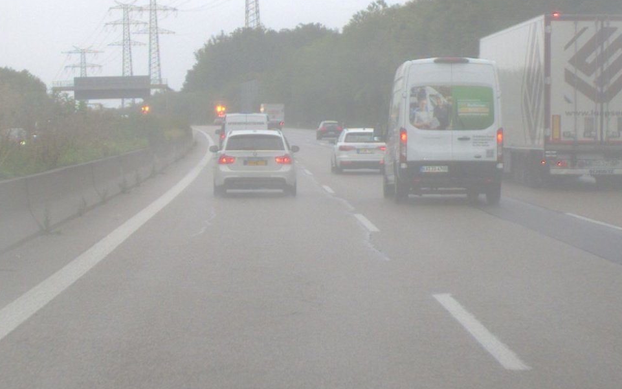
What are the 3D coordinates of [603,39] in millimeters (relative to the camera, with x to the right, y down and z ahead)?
(6462, -3400, 48914)

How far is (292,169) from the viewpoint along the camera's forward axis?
44.8 meters

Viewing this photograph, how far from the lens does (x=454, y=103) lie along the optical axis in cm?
4024

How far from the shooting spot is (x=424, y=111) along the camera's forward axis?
132 ft

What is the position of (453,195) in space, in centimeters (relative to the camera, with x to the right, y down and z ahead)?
(258, 3, 4020)

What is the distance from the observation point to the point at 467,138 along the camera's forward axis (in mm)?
40233

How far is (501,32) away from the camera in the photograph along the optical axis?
161 ft

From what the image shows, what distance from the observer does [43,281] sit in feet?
71.6

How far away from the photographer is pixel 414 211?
49260 mm

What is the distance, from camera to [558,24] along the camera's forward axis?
48990 mm

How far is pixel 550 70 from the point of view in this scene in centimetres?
4904
